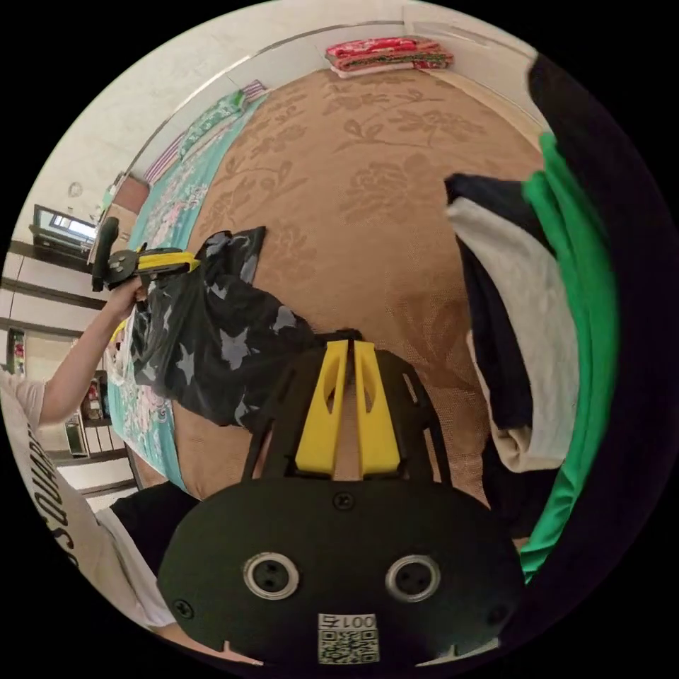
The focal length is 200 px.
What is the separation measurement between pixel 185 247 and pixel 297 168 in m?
0.37

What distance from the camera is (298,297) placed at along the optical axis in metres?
0.27

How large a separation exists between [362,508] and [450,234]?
0.28 metres

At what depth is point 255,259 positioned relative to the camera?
11.83 inches

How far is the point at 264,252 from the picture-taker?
0.30 metres

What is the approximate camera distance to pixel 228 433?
0.926 ft

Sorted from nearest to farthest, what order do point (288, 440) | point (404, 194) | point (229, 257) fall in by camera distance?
point (288, 440) < point (404, 194) < point (229, 257)

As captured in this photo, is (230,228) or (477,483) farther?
(230,228)

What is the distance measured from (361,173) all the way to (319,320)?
0.26m

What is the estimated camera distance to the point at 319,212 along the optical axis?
0.901 feet

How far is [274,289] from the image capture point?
283mm

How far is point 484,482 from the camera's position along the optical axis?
0.516 feet

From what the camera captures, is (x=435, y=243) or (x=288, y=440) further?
(x=435, y=243)

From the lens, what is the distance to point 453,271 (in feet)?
0.66

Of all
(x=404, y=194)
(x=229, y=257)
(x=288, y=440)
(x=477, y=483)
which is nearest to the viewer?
(x=288, y=440)

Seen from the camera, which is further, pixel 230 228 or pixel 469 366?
pixel 230 228

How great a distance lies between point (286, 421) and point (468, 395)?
7.74 inches

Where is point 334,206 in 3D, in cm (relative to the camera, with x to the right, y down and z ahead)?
(-1.1, -21.5, 26.6)

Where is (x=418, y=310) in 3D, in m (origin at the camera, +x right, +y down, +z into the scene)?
(0.087, -0.040, 0.212)

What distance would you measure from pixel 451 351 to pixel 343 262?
17.4 centimetres

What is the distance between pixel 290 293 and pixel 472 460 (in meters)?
0.32

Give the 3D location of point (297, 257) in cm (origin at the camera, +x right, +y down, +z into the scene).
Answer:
(-6.6, -13.2, 27.7)

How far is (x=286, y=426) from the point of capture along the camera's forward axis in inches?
2.74
